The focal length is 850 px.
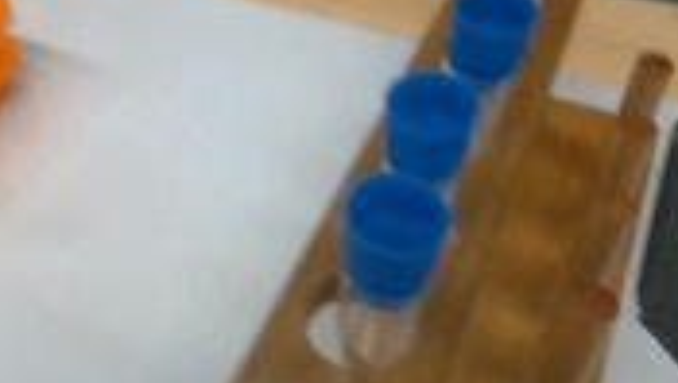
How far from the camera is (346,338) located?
0.16 meters

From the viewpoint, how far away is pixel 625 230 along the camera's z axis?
21.0 centimetres

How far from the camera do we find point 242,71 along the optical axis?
0.35 m

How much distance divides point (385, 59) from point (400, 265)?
237 millimetres

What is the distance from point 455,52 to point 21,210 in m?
0.19

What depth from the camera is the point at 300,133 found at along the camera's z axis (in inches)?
12.84

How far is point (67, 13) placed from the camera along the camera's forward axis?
1.239ft

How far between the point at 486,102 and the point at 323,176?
0.13 meters

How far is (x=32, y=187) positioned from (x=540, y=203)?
178mm

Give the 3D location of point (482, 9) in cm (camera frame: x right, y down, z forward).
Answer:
(2.8, -3.7, 17.5)

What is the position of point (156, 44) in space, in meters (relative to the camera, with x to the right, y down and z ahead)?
(-0.081, -0.065, 0.362)

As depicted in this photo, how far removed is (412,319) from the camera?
150mm

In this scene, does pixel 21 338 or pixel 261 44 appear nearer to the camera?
pixel 21 338

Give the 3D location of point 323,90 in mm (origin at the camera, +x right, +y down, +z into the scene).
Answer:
(-7, -41, 343)

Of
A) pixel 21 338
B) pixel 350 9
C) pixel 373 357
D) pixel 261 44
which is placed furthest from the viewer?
pixel 350 9

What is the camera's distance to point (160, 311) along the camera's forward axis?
268 millimetres

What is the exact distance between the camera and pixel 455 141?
0.15m

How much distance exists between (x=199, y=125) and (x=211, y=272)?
7.3 centimetres

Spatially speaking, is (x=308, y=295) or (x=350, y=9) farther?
(x=350, y=9)

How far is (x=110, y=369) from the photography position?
0.831 feet

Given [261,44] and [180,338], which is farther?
[261,44]

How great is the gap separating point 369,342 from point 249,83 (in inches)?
8.16

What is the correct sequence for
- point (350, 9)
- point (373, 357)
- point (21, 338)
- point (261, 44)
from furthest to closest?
point (350, 9)
point (261, 44)
point (21, 338)
point (373, 357)
